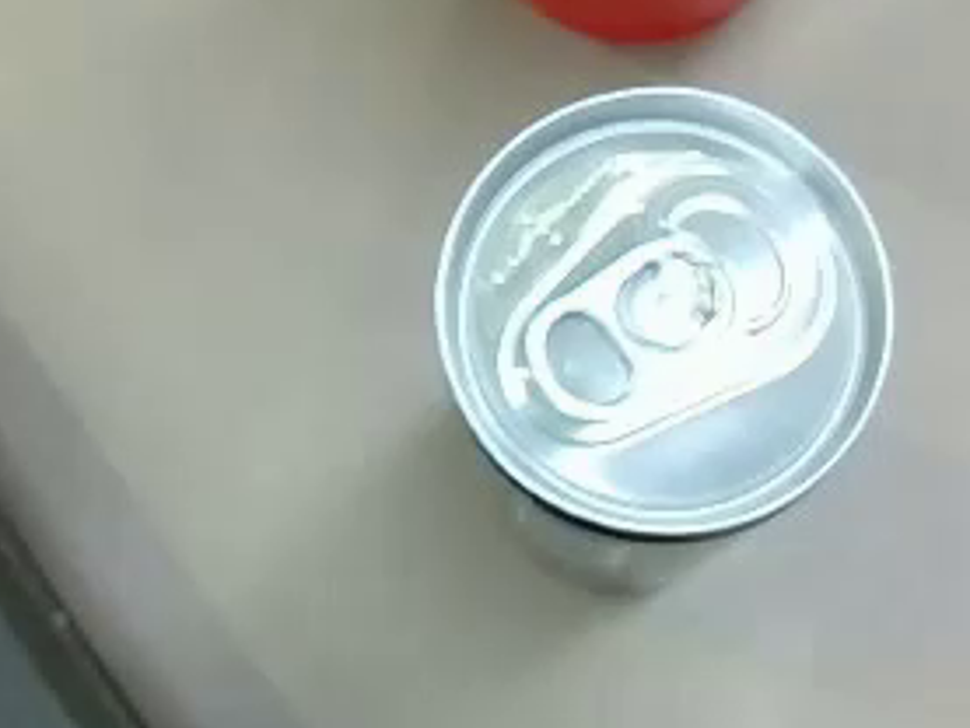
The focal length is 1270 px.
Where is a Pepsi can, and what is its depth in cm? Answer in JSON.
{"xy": [667, 330], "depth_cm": 13.0}
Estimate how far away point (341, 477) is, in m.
0.247
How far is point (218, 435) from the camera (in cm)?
25.3
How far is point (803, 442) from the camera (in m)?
0.126
